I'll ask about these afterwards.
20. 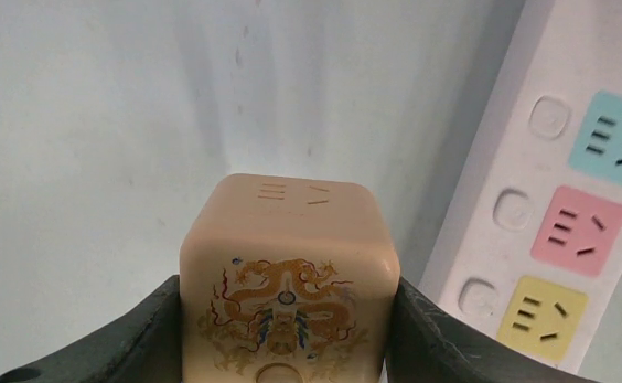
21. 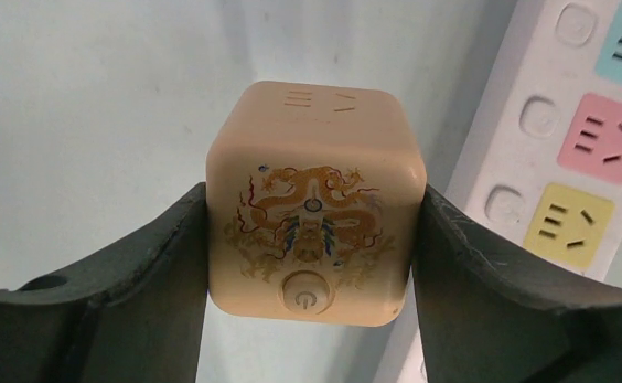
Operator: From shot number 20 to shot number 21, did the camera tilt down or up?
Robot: down
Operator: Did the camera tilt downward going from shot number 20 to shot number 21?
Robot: yes
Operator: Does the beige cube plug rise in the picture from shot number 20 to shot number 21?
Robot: yes
